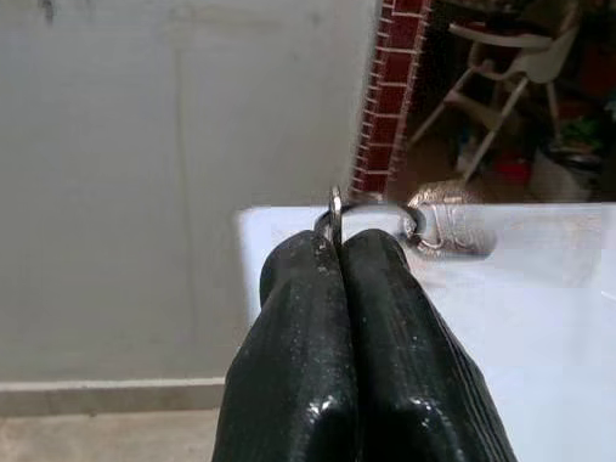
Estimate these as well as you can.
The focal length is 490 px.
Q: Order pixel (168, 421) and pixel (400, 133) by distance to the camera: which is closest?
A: Pixel (400, 133).
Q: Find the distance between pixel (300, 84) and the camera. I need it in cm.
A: The camera is 78.4 centimetres from pixel (300, 84).
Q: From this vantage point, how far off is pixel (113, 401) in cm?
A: The depth is 102.5 centimetres.
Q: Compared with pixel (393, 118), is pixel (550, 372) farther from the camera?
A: No
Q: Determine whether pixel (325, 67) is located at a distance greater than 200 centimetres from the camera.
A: No
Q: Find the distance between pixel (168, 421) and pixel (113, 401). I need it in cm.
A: Estimated: 12.1 centimetres.
